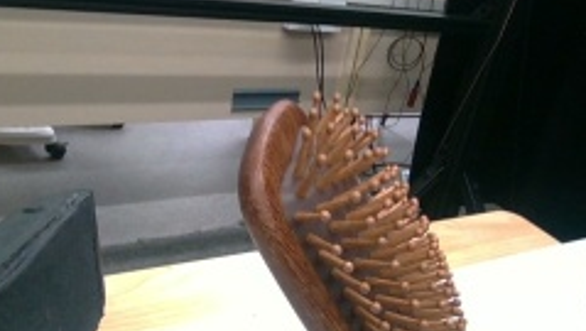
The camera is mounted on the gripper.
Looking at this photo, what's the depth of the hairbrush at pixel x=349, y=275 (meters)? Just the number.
0.15
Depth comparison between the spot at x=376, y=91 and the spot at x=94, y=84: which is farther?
spot at x=376, y=91
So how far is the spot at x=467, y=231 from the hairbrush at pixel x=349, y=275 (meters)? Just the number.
0.47
